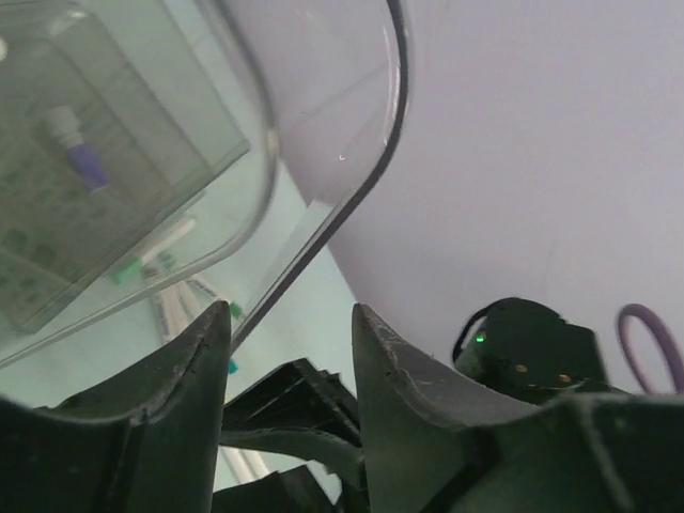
the point at 434,283 camera distance (mm) ... 765
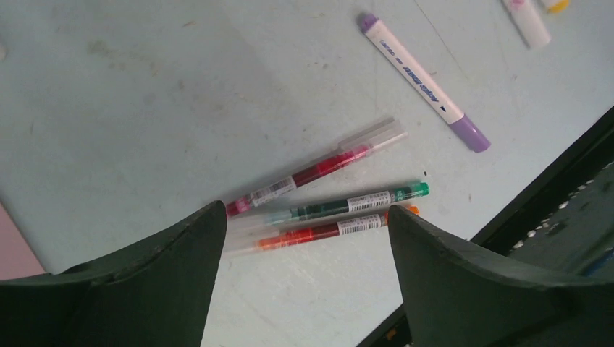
the point at 472,56 camera distance (mm) ... 217
